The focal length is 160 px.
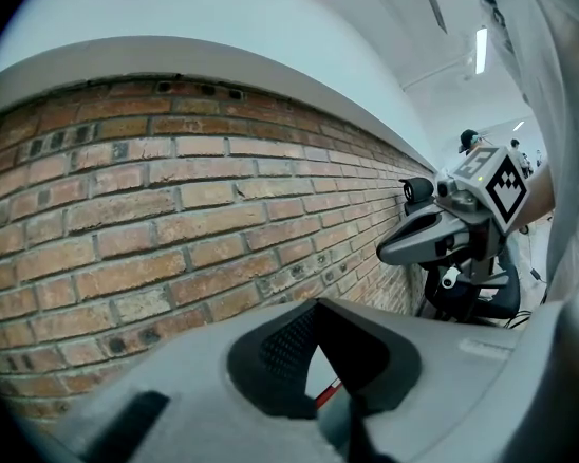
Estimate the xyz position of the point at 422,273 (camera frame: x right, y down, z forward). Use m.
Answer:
(1.181, 0.399, 1.133)

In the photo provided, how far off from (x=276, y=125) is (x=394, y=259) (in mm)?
482

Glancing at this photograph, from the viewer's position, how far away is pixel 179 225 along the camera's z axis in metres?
0.288

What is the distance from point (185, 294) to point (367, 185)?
0.790 meters

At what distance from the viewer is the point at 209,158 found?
1.076ft

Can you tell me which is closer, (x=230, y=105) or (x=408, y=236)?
(x=408, y=236)

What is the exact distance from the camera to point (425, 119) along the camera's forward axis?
2.188 m

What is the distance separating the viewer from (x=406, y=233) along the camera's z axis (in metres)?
0.182

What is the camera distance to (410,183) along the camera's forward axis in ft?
2.344

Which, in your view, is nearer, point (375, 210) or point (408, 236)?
point (408, 236)

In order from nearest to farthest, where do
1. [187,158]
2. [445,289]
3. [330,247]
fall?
[187,158]
[330,247]
[445,289]

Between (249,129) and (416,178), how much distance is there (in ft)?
3.321

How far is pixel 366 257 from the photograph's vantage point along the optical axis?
0.621 meters

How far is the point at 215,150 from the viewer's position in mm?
335

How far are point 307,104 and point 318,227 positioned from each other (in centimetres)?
43.8

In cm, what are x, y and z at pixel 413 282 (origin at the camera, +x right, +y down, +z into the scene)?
(92.5, 40.6, 96.9)

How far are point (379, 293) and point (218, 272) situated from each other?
2.299 feet

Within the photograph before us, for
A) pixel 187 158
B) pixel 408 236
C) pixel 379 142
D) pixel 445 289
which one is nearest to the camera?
pixel 408 236

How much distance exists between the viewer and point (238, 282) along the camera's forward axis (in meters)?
0.341

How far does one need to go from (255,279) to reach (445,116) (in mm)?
4425

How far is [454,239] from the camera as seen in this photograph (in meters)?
0.117

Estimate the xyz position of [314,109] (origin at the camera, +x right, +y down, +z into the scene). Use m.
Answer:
(0.088, -0.494, 0.538)

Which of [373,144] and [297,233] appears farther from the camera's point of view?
[373,144]
